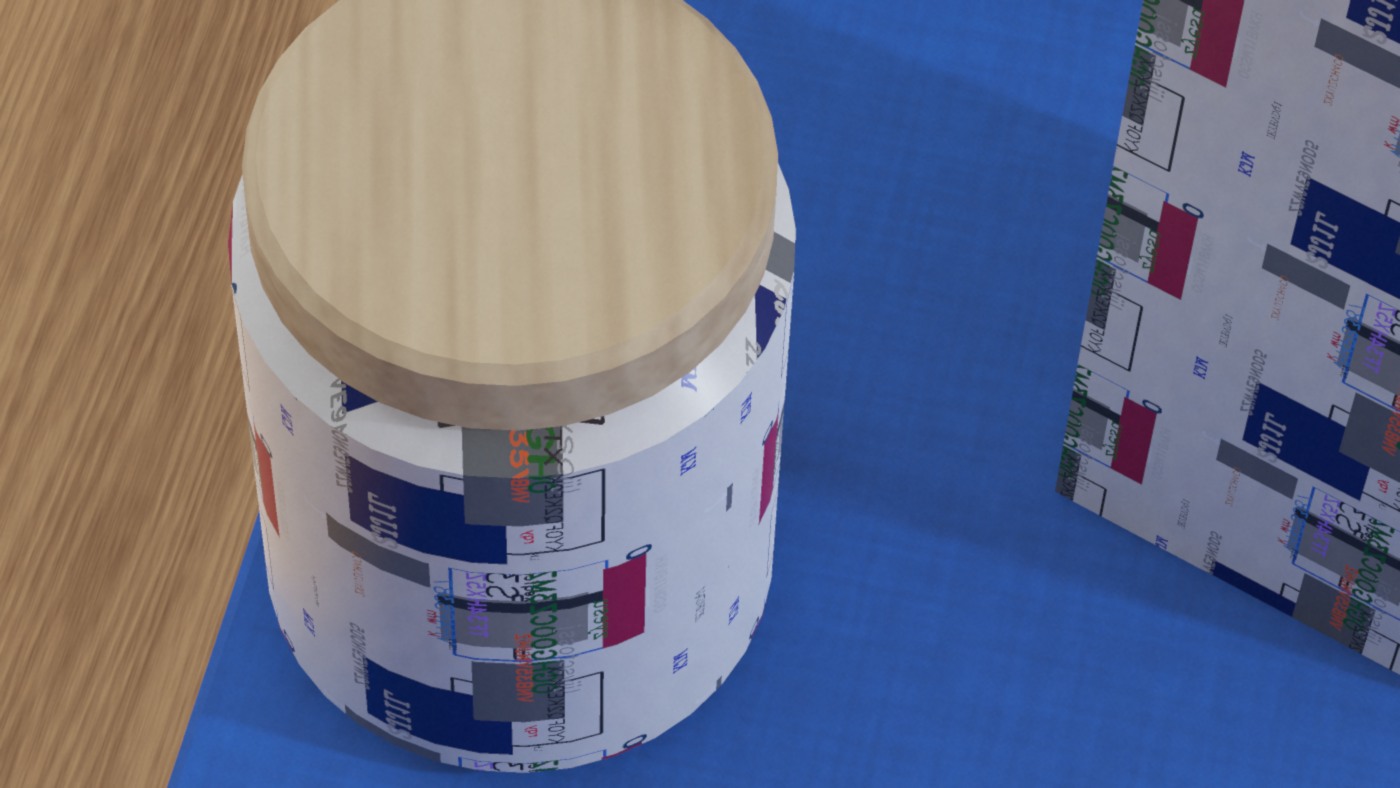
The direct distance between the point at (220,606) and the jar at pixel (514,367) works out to 955 mm.
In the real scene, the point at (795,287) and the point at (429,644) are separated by 114 mm, point to point.
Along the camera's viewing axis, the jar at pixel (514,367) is 557 mm out.
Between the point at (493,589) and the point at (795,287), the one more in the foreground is the point at (493,589).
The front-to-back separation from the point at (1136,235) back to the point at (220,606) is 886 mm.
